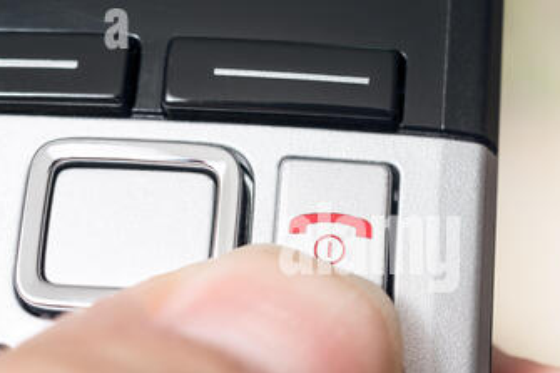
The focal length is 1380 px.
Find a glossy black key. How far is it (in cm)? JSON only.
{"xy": [283, 82], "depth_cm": 8.8}
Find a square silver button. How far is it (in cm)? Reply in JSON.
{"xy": [122, 216], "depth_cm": 8.7}
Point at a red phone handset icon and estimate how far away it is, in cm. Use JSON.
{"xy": [331, 241], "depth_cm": 8.5}
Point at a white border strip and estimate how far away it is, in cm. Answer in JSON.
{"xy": [290, 76], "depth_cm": 8.8}
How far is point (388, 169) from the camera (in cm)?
8.8
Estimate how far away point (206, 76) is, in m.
0.088
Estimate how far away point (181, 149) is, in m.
0.087
